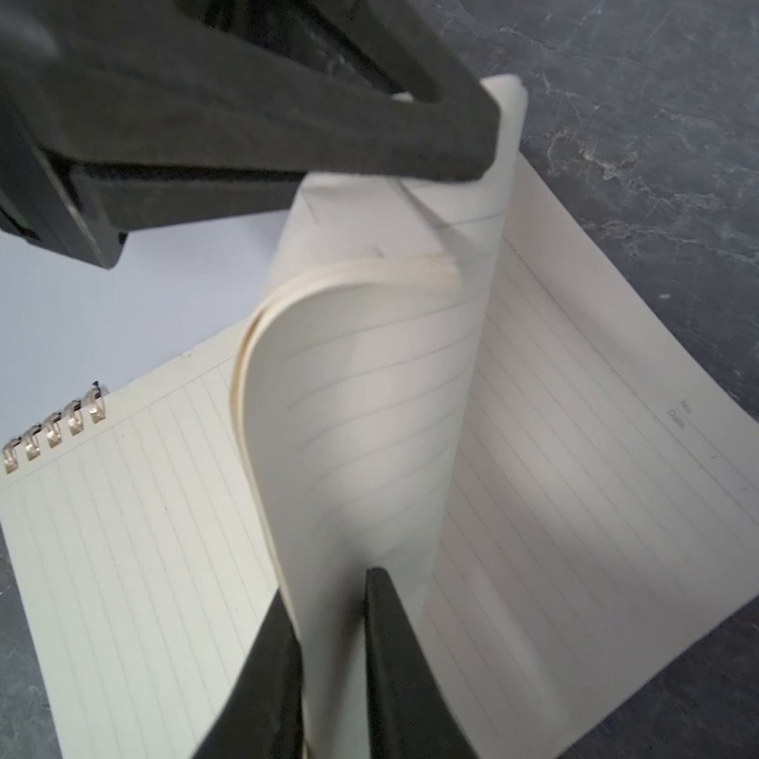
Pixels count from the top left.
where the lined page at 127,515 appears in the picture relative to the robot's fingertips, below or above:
above
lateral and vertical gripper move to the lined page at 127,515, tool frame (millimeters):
left by 87, then down by 41
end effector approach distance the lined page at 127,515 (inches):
3
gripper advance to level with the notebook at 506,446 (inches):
3
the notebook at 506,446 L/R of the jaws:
right
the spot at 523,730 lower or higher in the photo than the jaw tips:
lower
